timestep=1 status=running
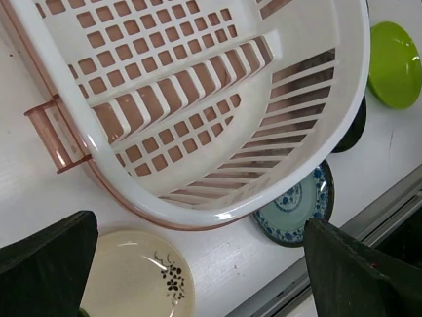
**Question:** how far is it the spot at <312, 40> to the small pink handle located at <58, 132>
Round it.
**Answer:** around 31 centimeters

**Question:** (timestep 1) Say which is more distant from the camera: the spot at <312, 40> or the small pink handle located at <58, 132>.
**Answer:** the spot at <312, 40>

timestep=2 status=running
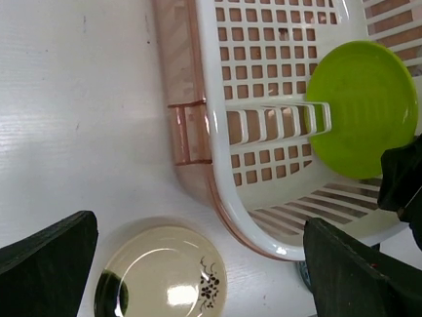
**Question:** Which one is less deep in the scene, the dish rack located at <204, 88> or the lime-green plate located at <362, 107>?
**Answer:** the dish rack

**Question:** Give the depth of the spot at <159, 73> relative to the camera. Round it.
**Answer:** around 43 centimeters

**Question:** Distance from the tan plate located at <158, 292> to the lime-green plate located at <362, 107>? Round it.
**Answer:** around 31 centimeters

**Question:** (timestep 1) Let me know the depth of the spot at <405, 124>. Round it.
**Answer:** around 68 centimeters

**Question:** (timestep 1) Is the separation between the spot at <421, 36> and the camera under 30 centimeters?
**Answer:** no

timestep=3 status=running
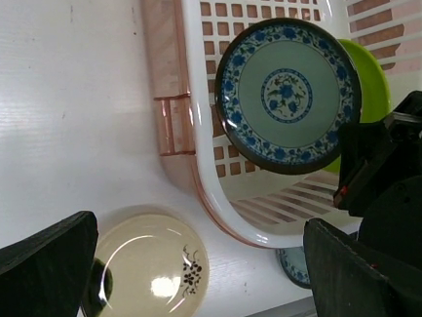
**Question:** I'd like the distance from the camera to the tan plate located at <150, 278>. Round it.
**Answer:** around 44 centimeters

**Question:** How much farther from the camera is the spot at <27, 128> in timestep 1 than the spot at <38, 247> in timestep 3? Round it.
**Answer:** 27 centimeters

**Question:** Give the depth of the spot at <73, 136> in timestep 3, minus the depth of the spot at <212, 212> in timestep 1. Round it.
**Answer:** 12 centimeters

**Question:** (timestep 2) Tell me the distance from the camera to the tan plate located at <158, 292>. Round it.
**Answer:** around 42 centimeters

